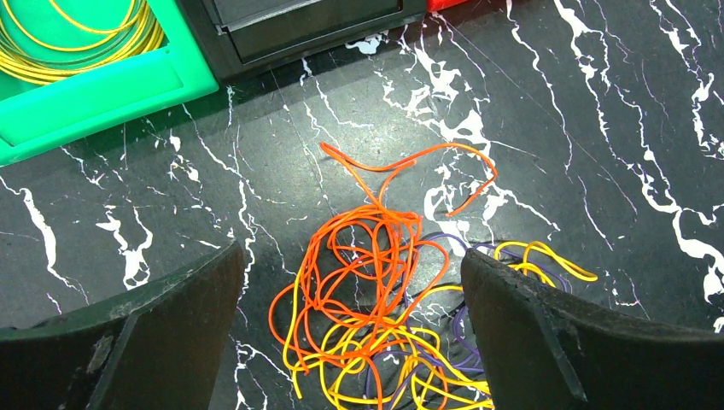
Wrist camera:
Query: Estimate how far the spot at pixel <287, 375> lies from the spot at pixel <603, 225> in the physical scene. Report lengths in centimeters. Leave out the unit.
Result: 22.4
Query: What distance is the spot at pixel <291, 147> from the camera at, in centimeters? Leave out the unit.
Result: 22.6
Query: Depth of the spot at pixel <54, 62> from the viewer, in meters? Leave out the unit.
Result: 0.209
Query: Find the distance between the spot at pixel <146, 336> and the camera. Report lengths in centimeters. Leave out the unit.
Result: 8.1
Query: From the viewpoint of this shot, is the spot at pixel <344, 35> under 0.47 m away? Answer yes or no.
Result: yes
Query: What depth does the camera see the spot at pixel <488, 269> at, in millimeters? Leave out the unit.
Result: 118
